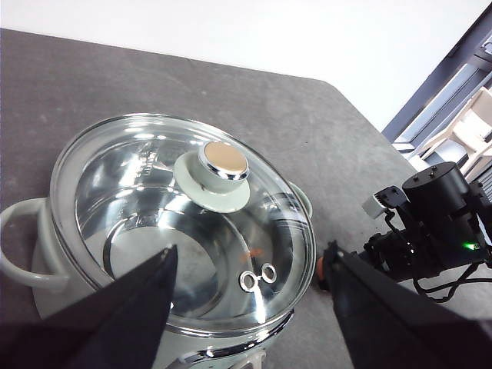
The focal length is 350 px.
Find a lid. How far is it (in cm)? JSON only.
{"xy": [144, 184], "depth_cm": 37.5}
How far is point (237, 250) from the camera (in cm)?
40.5
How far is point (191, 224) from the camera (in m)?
0.43
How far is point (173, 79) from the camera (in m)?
0.71
